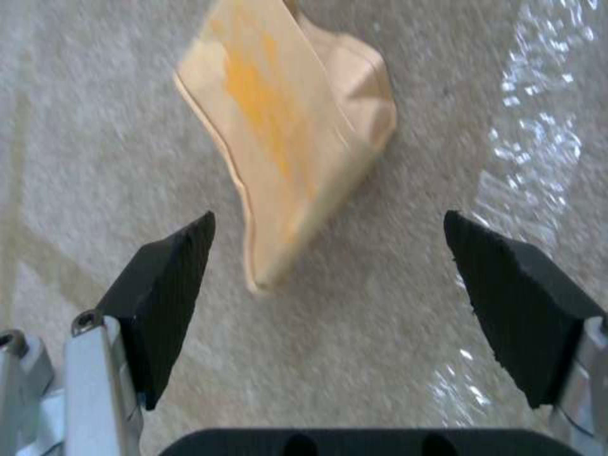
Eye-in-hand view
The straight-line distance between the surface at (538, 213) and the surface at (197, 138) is 24.3 centimetres.
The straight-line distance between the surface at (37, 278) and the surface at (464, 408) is 47.1 centimetres.
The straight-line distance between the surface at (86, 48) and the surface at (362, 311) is 35.6 centimetres.
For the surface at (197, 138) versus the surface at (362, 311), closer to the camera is the surface at (362, 311).
